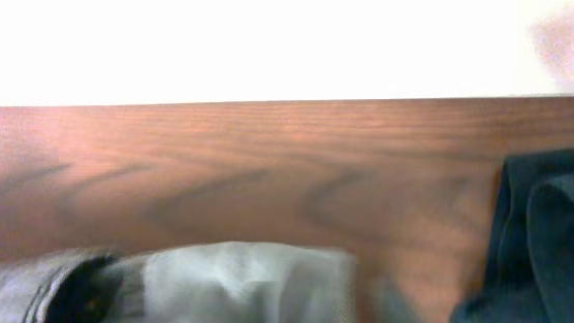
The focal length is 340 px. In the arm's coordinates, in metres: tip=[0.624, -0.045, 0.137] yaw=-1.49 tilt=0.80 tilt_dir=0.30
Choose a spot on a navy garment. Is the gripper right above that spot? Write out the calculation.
Navy garment: at (557, 316)
Spot straight below the gripper: (366, 306)
Offset right in the image: about 0.092 m
Offset up in the image: about -0.003 m
Image right, in the arm's axes = (cos(yaw), sin(yaw)) = (cos(-1.49), sin(-1.49)) = (0.081, -0.997)
Image up, in the arm's axes = (-sin(yaw), cos(yaw)) = (0.997, 0.081)
Move = offset right * image right + offset up * image up = 0.092 * (0.081, -0.997) + (-0.003) * (0.997, 0.081) = (0.004, -0.092) m
Target = tip + move = (0.624, -0.045) + (0.004, -0.092) = (0.628, -0.137) m
Length of the move = sqrt(0.004^2 + (-0.092)^2) = 0.092 m
Lined up (within 0.02 m)? 0.092 >= 0.02, so no
